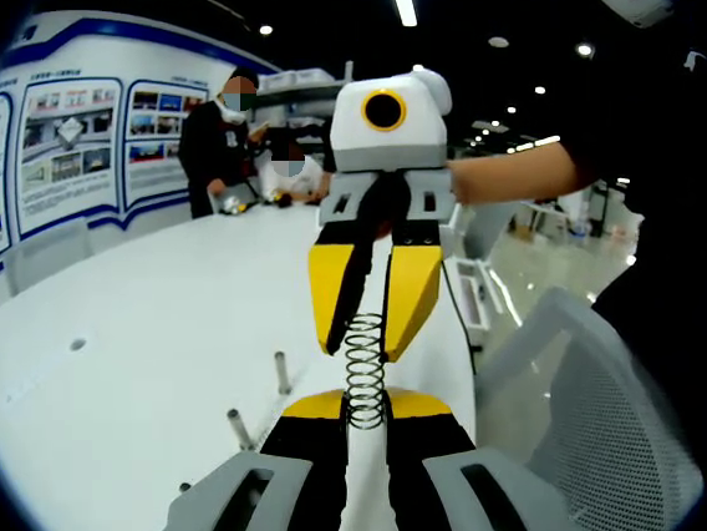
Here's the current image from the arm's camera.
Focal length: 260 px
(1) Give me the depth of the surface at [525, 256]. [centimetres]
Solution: Roughly 340.9 cm.
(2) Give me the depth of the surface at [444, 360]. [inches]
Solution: Roughly 13.5 in from the viewpoint.
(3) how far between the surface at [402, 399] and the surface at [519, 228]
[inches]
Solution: About 222.9 in.
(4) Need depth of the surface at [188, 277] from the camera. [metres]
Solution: Depth: 0.535 m.
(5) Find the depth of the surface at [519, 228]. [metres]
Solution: Approximately 4.580 m.
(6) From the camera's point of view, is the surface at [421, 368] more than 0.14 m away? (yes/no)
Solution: yes
